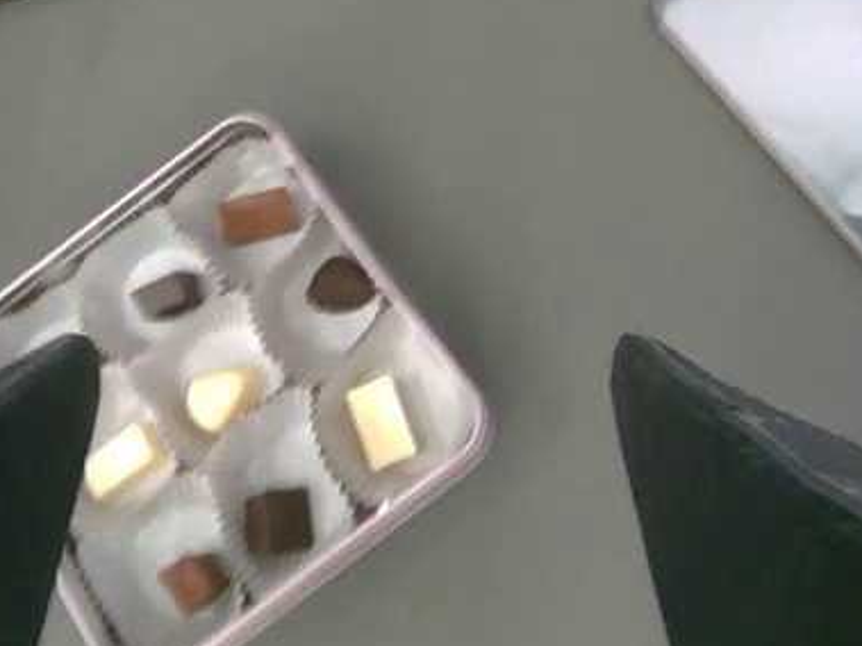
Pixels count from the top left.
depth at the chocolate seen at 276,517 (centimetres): 37.8
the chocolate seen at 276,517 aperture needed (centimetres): 2.7
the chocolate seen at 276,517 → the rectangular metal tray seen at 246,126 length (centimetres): 17.3
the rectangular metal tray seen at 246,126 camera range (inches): 16.0
